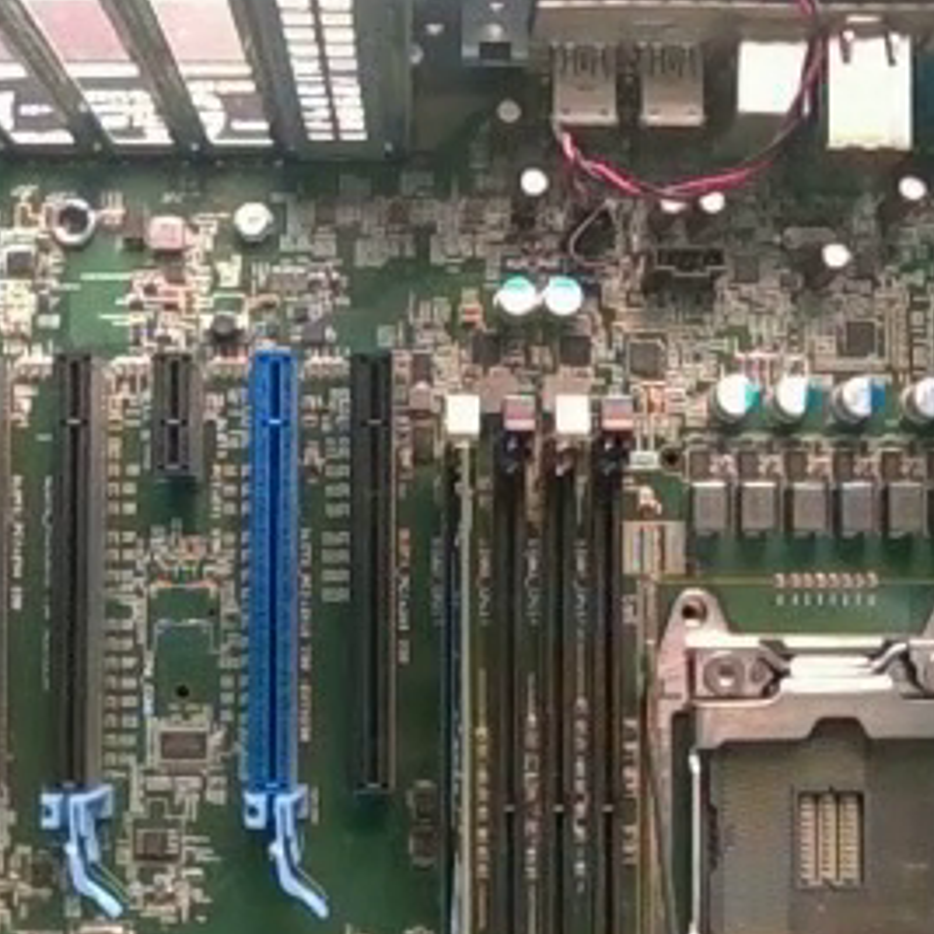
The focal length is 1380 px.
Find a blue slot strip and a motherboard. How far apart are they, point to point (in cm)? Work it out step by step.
Blue slot strip: at (271, 620), depth ≈ 28.4 cm
Motherboard: at (487, 617), depth ≈ 29.2 cm
Difference across the image ≈ 4.5 cm
Depth difference = 29.2 - 28.4 = 0.8 cm
Total distance = √(difference across the image² + depth difference²) = √(4.5² + 0.8²) = 4.6 cm
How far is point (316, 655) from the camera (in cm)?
29.2
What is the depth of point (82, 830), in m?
0.28
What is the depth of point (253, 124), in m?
0.28
